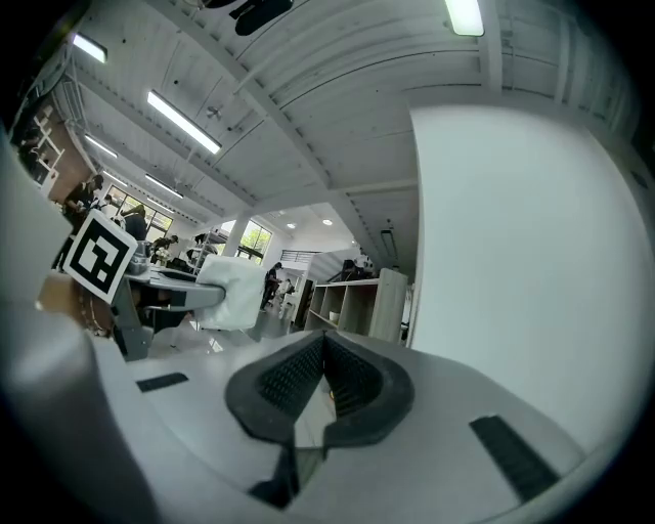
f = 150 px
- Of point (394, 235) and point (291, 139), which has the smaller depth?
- point (291, 139)
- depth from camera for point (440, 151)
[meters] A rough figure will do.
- approximately 0.5 m
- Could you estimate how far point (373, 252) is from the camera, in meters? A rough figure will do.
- approximately 4.2 m
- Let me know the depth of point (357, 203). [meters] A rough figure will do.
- approximately 2.6 m
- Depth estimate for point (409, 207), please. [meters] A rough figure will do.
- approximately 2.3 m
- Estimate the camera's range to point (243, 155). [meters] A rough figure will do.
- approximately 2.0 m
